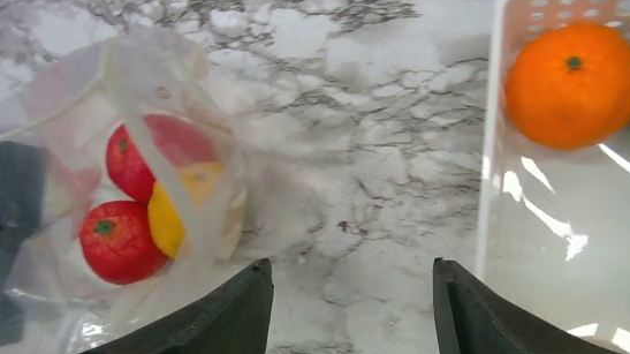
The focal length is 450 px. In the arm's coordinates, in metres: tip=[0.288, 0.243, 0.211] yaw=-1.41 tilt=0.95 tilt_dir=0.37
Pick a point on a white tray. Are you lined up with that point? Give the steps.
White tray: pixel (592, 241)
Going straight down, the gripper lands at: (440, 252)
Gap right in the picture ~ 0.104 m
Gap up in the picture ~ 0.006 m
Picture right, in the arm's axes = (cos(yaw), sin(yaw)) = (cos(-1.41), sin(-1.41)) = (0.160, -0.987)
Picture up, in the arm's axes = (-sin(yaw), cos(yaw)) = (0.987, 0.160)
Move = gap right * picture right + gap up * picture up = 0.104 * (0.160, -0.987) + 0.006 * (0.987, 0.160) = (0.023, -0.102) m
New position = tip + move = (0.288, 0.243) + (0.023, -0.102) = (0.311, 0.141) m
Distance to move = sqrt(0.023**2 + (-0.102)**2) = 0.105 m
Lined up (within 0.02 m)? 0.105 >= 0.02, so no
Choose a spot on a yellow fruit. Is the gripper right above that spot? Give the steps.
Yellow fruit: pixel (165, 238)
Going straight down, the gripper lands at: (440, 252)
Gap right in the picture ~ -0.174 m
Gap up in the picture ~ 0.013 m
Picture right, in the arm's axes = (cos(yaw), sin(yaw)) = (cos(-1.41), sin(-1.41)) = (0.160, -0.987)
Picture up, in the arm's axes = (-sin(yaw), cos(yaw)) = (0.987, 0.160)
Move = gap right * picture right + gap up * picture up = -0.174 * (0.160, -0.987) + 0.013 * (0.987, 0.160) = (-0.015, 0.174) m
New position = tip + move = (0.288, 0.243) + (-0.015, 0.174) = (0.273, 0.417) m
Distance to move = sqrt((-0.015)**2 + 0.174**2) = 0.175 m
Lined up (within 0.02 m)? 0.175 >= 0.02, so no
